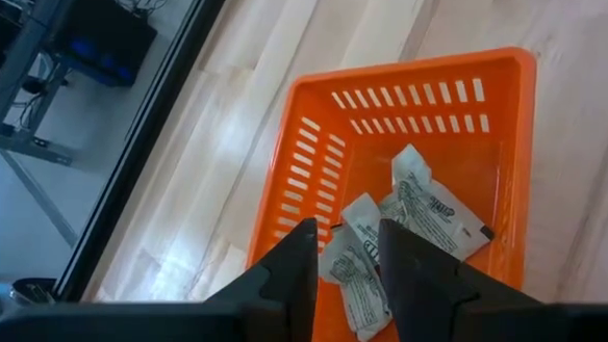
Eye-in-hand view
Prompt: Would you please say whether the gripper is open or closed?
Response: It is open.

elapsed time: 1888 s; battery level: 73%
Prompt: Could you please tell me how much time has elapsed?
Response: The elapsed time is 1888 s.

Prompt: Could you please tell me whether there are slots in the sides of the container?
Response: Yes, the container has slots in its sides.

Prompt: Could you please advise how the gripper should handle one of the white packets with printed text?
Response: Grip it gently, without tearing it.

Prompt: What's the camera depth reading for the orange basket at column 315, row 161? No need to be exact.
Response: ~0.19 meters

